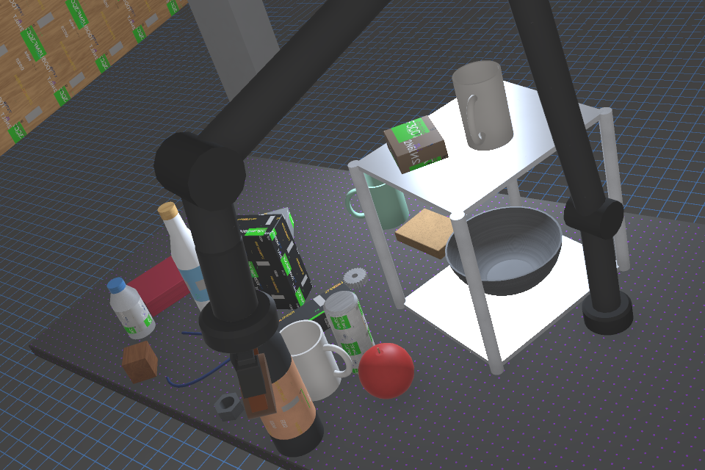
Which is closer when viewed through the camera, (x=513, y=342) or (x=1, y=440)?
(x=513, y=342)

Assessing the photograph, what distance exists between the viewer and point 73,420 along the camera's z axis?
262.2 cm

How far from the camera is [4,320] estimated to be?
3.195m

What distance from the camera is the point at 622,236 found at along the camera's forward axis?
126.7 cm

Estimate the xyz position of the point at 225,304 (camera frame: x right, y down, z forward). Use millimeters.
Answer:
(-113, 62, 739)

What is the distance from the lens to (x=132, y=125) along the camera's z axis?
170.11 inches

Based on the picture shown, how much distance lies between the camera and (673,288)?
1.247 metres

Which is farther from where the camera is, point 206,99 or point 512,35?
point 206,99

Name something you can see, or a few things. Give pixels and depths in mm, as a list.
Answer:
- gear (355, 278): 1463 mm
- bowl (510, 249): 1395 mm

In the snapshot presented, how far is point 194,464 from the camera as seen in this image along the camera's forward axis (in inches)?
91.67

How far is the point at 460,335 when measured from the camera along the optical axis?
128.6 centimetres

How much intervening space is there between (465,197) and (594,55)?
269.6 cm

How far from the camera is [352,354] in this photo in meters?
1.261

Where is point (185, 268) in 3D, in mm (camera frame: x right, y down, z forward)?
(-291, 58, 1446)

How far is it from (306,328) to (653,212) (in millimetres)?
1698

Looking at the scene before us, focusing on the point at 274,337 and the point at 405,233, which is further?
the point at 405,233

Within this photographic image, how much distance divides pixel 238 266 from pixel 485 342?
0.551 metres

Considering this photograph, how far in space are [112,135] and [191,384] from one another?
3.166m
